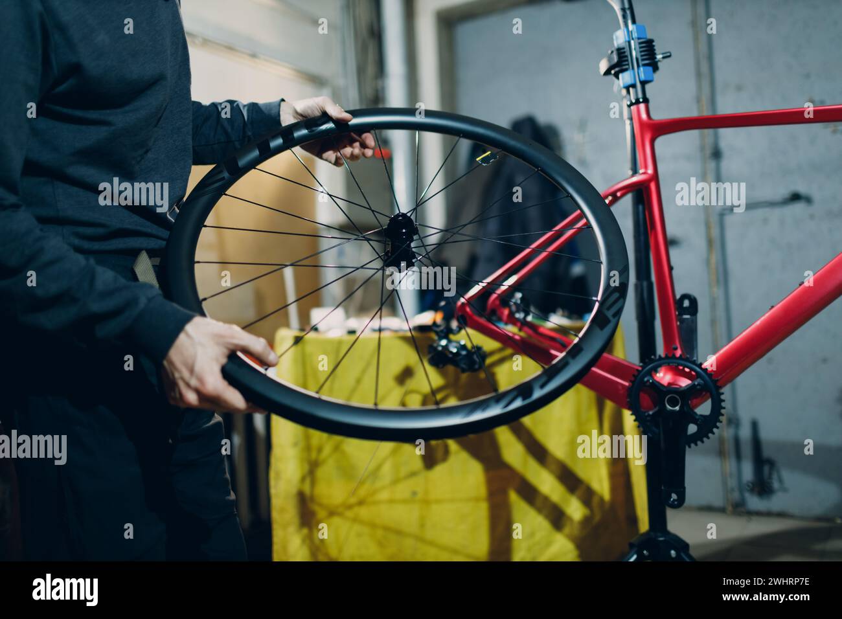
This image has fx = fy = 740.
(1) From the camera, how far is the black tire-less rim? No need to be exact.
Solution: 855 mm.
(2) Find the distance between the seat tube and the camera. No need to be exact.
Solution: 1311 mm.
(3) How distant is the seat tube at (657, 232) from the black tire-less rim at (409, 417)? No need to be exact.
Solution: 681 mm.
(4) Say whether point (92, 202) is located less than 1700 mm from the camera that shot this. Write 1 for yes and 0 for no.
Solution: 1
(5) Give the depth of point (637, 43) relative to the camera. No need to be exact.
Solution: 1346 mm.
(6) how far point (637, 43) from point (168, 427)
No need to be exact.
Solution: 1037 mm.
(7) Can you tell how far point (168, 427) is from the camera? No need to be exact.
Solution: 1008 mm.
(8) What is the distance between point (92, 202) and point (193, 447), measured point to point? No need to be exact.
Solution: 361 mm.
